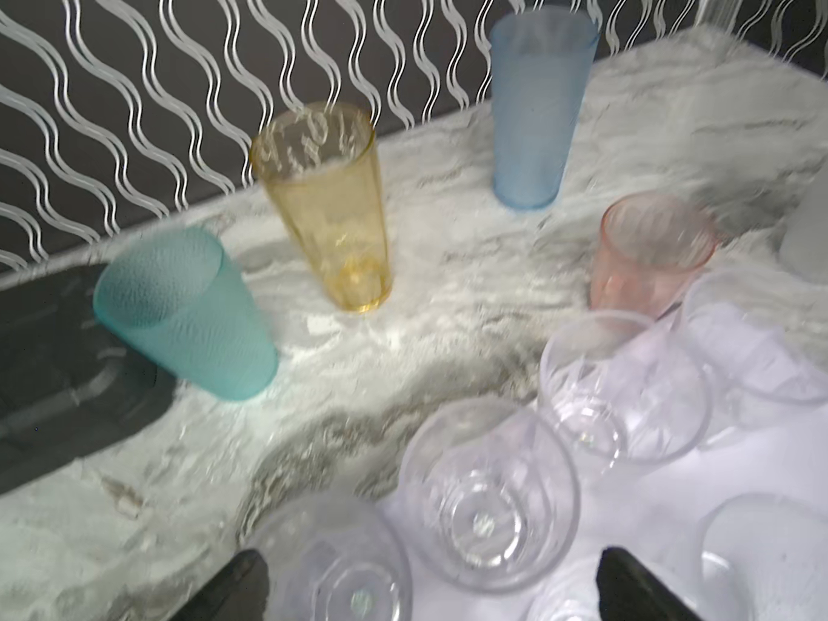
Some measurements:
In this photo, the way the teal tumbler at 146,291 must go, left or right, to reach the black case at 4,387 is left.
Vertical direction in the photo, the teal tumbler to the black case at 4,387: down.
